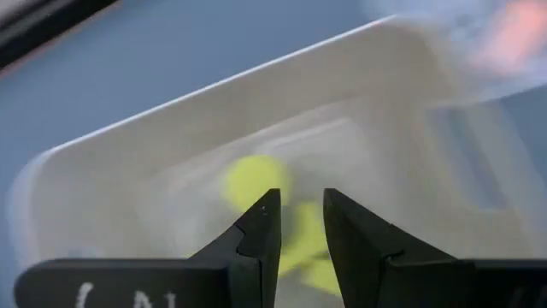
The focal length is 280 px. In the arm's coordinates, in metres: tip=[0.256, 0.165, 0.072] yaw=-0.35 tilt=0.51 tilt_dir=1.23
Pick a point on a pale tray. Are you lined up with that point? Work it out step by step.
Pale tray: pixel (255, 94)
Spot straight below the gripper: (291, 204)
Error right in the picture ≈ -0.024 m
Error up in the picture ≈ 0.078 m
Picture right, in the arm's axes = (cos(yaw), sin(yaw)) = (cos(-0.35), sin(-0.35)) = (0.939, -0.343)
Picture up, in the arm's axes = (-sin(yaw), cos(yaw)) = (0.343, 0.939)
Move = error right · picture right + error up · picture up = -0.024 · (0.939, -0.343) + 0.078 · (0.343, 0.939) = (0.004, 0.081) m
Goal = tip + move = (0.256, 0.165) + (0.004, 0.081) = (0.260, 0.246) m
Distance to move = √(0.004² + 0.081²) = 0.081 m
Lined up (within 0.02 m)? 0.081 ≥ 0.02, so no
